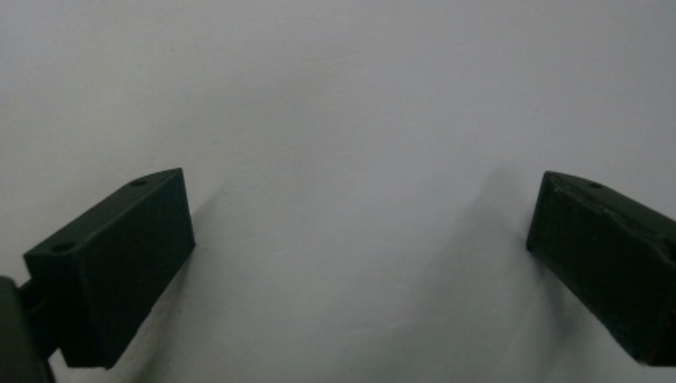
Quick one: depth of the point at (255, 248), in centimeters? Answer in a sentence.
The point at (255, 248) sits 9.6 centimeters from the camera.

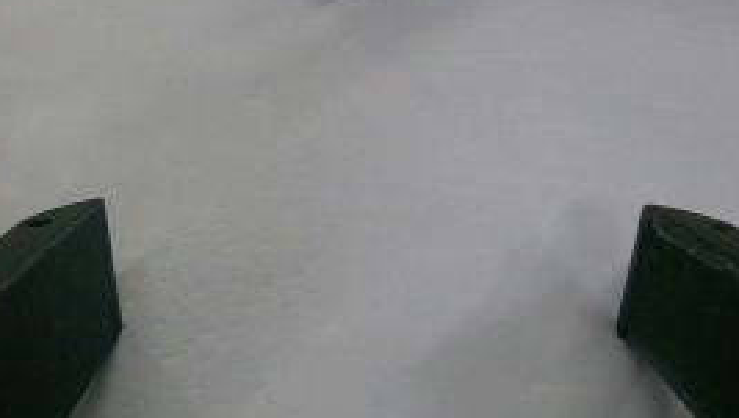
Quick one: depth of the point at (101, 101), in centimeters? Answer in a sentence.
The point at (101, 101) sits 11.8 centimeters from the camera.

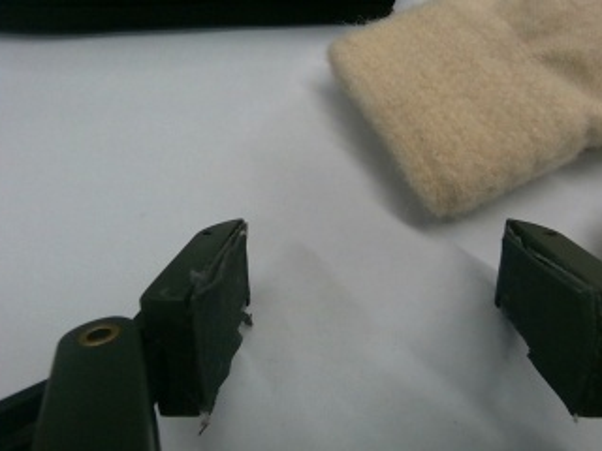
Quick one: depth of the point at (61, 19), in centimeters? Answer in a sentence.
The point at (61, 19) sits 17.0 centimeters from the camera.

